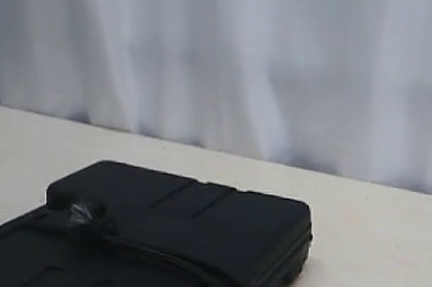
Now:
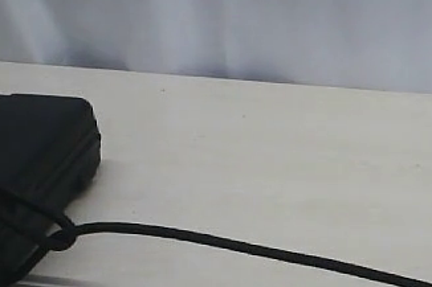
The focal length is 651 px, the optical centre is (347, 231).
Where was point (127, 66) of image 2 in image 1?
[338, 172]
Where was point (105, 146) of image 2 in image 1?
[313, 246]
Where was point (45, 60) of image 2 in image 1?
[269, 157]
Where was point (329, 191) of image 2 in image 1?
out of view
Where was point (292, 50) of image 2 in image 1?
out of view
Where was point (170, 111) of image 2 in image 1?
[370, 218]
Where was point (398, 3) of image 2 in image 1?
out of view
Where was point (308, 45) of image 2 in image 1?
out of view
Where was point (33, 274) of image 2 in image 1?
out of view
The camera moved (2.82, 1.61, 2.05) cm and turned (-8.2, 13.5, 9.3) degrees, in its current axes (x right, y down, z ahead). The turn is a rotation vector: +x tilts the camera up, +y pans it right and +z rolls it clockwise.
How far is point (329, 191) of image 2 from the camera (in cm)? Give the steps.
Same point in image 1: out of view, so can't triangulate
Depth by eye ≈ 53.2 cm
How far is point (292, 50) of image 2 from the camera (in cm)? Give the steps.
Same point in image 1: out of view, so can't triangulate
Depth by eye ≈ 70.0 cm
